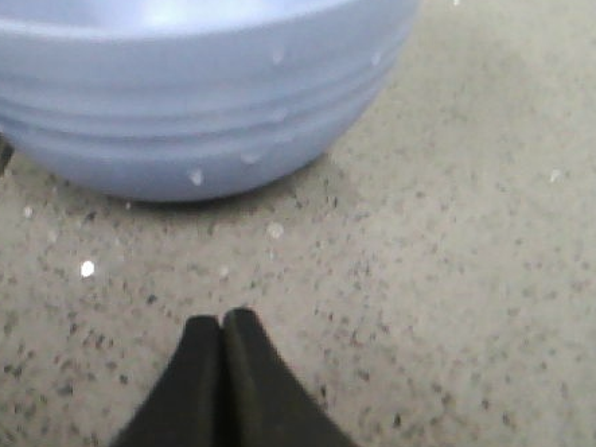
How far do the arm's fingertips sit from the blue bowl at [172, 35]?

Roughly 6.4 cm.

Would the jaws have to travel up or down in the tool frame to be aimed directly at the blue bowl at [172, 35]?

Up.

